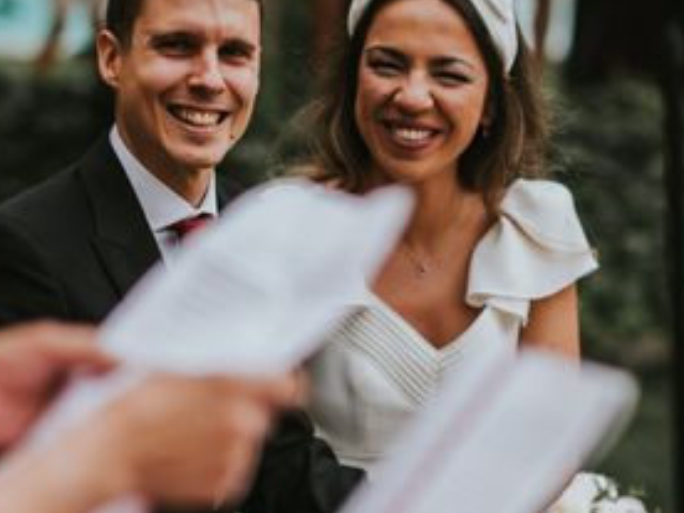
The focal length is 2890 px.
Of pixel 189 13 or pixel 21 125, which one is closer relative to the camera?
pixel 189 13

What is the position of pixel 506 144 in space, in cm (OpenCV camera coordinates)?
(25, -17, 439)

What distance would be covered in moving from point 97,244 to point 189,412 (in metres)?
1.87

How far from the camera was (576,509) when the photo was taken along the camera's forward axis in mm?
4185

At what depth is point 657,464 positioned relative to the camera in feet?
26.9

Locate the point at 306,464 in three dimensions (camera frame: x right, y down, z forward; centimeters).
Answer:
(-5, 28, 391)

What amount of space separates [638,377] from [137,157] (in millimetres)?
5953

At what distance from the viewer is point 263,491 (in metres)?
3.93

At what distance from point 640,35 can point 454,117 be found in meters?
9.10

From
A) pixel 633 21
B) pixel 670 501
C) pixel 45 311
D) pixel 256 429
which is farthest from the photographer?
pixel 633 21

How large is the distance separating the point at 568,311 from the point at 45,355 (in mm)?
2156

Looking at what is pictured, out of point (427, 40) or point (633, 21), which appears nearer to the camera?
point (427, 40)

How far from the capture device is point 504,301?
4.24m

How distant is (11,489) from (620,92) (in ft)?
31.9

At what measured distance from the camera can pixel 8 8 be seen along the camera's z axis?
10631mm

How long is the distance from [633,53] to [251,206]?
11380 millimetres

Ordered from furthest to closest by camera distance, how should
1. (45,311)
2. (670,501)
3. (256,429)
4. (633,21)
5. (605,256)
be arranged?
1. (633,21)
2. (605,256)
3. (670,501)
4. (45,311)
5. (256,429)

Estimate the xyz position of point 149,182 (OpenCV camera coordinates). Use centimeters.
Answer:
(-26, -10, 393)

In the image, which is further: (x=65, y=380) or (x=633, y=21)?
(x=633, y=21)

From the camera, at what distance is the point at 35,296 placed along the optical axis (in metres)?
3.66

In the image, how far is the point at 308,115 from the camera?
174 inches

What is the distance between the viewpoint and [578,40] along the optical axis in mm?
13237

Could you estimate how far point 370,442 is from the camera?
13.7 feet
